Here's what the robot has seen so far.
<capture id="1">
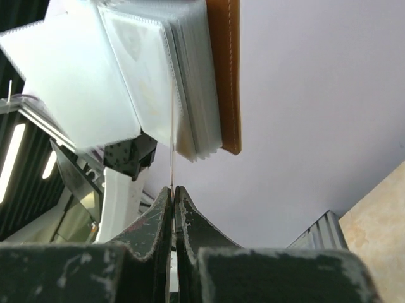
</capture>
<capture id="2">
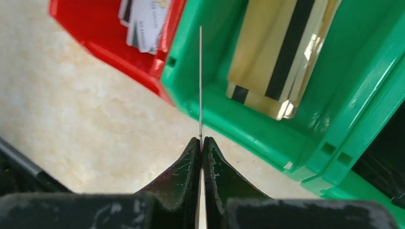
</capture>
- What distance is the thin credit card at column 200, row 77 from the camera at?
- 22 centimeters
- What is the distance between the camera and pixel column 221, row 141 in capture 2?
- 27 centimeters
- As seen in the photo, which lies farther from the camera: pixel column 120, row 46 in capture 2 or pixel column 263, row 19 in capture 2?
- Pixel column 120, row 46 in capture 2
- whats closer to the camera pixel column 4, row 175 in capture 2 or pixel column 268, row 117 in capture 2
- Pixel column 268, row 117 in capture 2
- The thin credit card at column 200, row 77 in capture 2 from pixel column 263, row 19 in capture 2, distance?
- 7 centimeters
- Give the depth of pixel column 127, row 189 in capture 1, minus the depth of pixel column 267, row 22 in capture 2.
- 21 centimeters
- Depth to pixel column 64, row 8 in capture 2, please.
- 22 centimeters
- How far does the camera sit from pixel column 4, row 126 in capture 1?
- 279 centimeters
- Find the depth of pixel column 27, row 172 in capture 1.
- 349 centimeters
